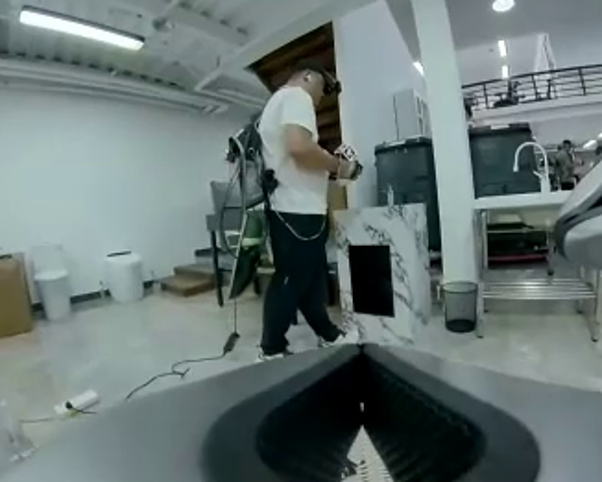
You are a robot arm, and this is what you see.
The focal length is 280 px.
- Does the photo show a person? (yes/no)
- yes
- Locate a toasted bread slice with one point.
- No toasted bread slice in view, so I can't say.
